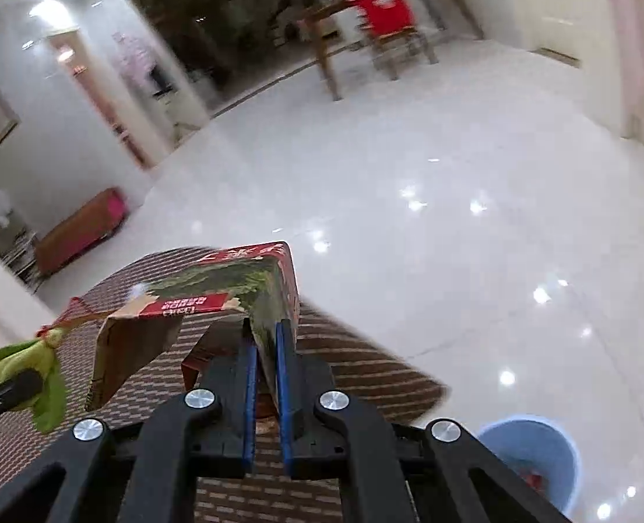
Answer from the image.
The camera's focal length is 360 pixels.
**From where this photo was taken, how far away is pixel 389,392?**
Seen from the camera, pixel 389,392 lies at a depth of 31.2 cm.

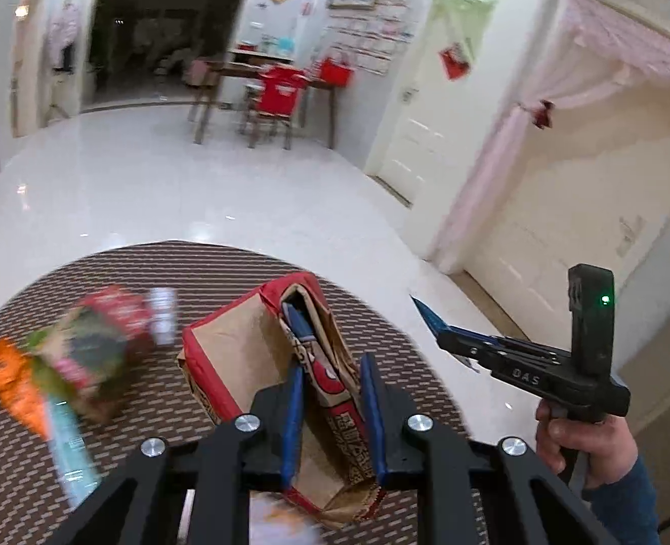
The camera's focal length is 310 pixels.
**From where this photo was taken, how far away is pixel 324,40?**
Seen from the camera, pixel 324,40 lies at a depth of 306.4 cm.

